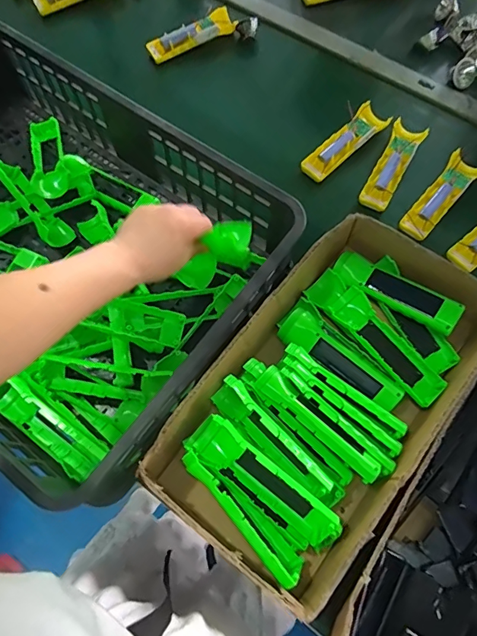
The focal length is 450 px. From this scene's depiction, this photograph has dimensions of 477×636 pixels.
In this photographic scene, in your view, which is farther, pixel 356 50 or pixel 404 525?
pixel 356 50

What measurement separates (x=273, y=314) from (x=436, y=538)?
1.009 feet

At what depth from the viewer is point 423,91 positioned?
31.12 inches

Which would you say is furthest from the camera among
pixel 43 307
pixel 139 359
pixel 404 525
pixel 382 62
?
pixel 382 62

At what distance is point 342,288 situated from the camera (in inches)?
23.16

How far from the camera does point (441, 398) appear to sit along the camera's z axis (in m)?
0.518

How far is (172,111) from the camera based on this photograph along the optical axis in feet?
2.807

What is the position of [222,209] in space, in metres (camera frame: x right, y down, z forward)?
(-0.022, -0.155, 0.637)

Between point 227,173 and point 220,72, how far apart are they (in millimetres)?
414

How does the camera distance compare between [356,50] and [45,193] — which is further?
[356,50]

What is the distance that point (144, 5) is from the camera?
93.3cm

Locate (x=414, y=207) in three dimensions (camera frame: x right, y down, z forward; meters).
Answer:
(0.261, -0.164, 0.662)

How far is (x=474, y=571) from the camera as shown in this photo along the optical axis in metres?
0.463

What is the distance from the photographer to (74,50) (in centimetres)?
93.9

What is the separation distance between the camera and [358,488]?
0.519m

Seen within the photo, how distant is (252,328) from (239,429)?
0.119 metres

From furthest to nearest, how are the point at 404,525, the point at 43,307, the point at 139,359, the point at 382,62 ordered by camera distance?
the point at 382,62
the point at 139,359
the point at 404,525
the point at 43,307

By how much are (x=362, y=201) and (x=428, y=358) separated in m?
0.257

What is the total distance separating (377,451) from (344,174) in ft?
1.422

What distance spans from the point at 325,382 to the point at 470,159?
56.6 cm

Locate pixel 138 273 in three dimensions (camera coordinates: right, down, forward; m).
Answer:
(-0.094, -0.042, 0.421)

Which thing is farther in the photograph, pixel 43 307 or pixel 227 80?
pixel 227 80

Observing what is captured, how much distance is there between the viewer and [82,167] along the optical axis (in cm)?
66.7
